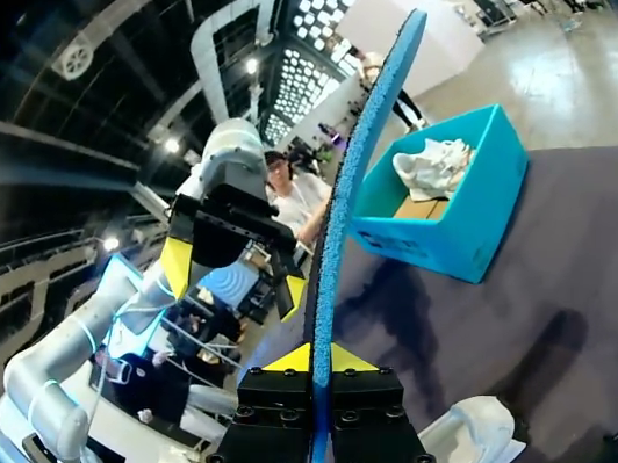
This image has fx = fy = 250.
Question: Determine whether the insole at (357, 166) is positioned farther from the camera than the spot at (259, 317).
Answer: no

Question: Give me the range from the camera to the spot at (231, 388). Report lengths in feet. Number only.
Answer: 8.7

Question: More than 0.4 ft between the camera and the spot at (468, 377)?
Answer: yes

Question: Need depth of the spot at (484, 374) from the camera. Report lengths in feet. Number only.
Answer: 0.7

Question: Work out how far the spot at (402, 107) is from the camera's viewpoint. Report lengths in feet. Number only.
Answer: 11.2

